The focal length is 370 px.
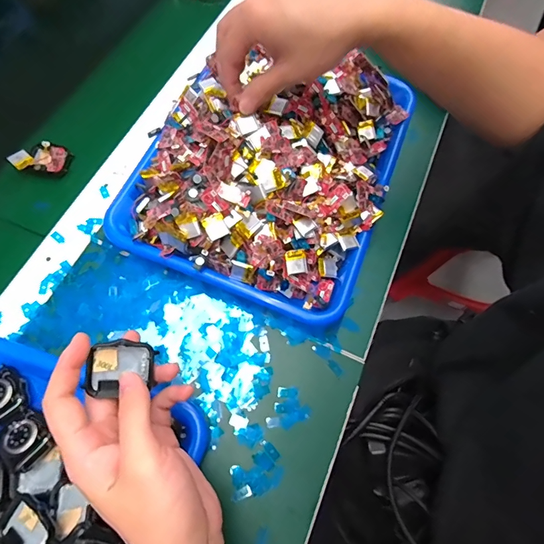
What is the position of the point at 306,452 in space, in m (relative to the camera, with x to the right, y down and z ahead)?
(0.030, 0.157, 0.324)

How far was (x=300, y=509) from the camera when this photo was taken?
308 millimetres

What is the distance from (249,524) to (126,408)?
0.159m

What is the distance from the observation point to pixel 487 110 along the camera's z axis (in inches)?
13.40

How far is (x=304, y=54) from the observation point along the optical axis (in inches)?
11.27

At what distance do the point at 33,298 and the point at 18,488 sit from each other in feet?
0.523

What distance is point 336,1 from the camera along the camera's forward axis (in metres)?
0.268

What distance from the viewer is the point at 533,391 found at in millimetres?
286

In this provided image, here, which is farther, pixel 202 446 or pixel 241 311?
pixel 241 311

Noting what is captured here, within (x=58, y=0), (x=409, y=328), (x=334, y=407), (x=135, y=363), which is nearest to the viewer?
(x=135, y=363)

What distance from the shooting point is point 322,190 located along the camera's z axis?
35.7 cm

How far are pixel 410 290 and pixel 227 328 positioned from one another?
794 millimetres

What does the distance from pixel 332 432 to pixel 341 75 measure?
1.285 ft

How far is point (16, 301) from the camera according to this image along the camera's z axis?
35.2 cm

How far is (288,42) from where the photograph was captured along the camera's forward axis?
0.925ft

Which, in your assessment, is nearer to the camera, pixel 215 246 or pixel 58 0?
pixel 215 246

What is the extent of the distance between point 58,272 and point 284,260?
0.731ft

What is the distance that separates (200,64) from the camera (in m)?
0.429

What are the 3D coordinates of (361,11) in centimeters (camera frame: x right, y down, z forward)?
(6.3, -18.3, 26.1)

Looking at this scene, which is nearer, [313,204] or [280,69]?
[280,69]

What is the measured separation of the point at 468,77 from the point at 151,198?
314 millimetres

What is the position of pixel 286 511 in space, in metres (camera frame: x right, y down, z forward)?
(0.012, 0.197, 0.307)

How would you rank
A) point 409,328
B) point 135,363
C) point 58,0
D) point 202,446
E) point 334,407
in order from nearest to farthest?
point 135,363
point 202,446
point 334,407
point 409,328
point 58,0
